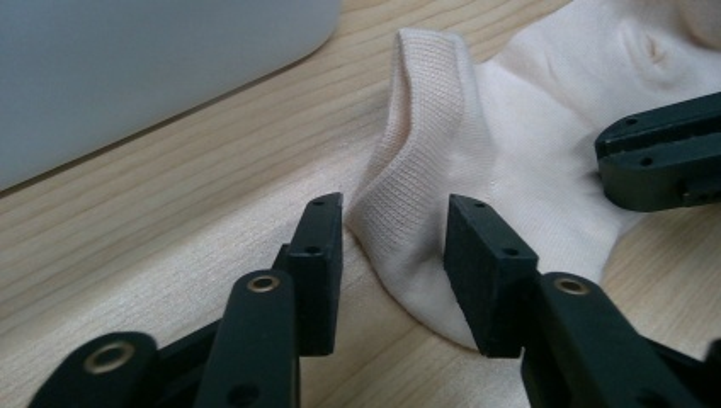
What is the Euclidean distance between the sock at pixel <519, 145> and pixel <33, 305> in cm? Number only.
15.0
Pick the farther one: the sock at pixel <519, 145> or pixel <339, 87>.
pixel <339, 87>
Pixel <388, 63> — depth in cm? Number only.
15.3
Judging from the image, how far is pixel <635, 301> from pixel <388, 63> in cm? Number only.
12.2
How far does the camera sit from pixel <33, 305> in cm? Number only.
9.7
